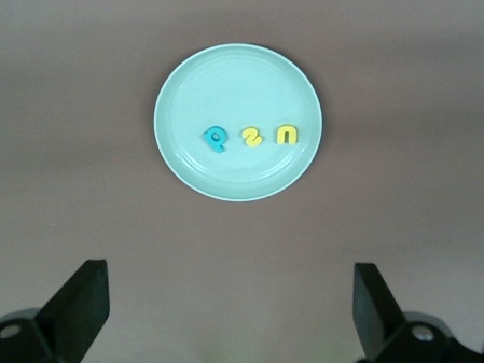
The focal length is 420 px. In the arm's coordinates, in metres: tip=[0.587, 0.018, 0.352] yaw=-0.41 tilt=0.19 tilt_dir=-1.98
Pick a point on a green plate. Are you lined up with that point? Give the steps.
Green plate: at (239, 81)
Spot straight below the gripper: (249, 82)
Error right in the image ≈ -0.012 m
Error up in the image ≈ 0.002 m
Image right, in the arm's axes = (cos(yaw), sin(yaw)) = (cos(-0.41), sin(-0.41)) = (0.917, -0.399)
Image up, in the arm's axes = (-sin(yaw), cos(yaw)) = (0.399, 0.917)
Move = error right * image right + error up * image up = -0.012 * (0.917, -0.399) + 0.002 * (0.399, 0.917) = (-0.010, 0.007) m
Target = tip + move = (0.587, 0.018) + (-0.010, 0.007) = (0.577, 0.025) m
Distance to move = sqrt((-0.010)^2 + 0.007^2) = 0.012 m
Lined up (within 0.02 m)? 0.012 < 0.02, so yes
